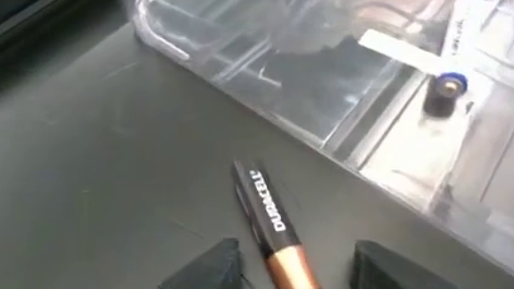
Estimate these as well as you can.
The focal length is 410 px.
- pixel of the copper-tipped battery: (x=276, y=239)
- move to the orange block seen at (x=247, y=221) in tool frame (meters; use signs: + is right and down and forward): Not in the image
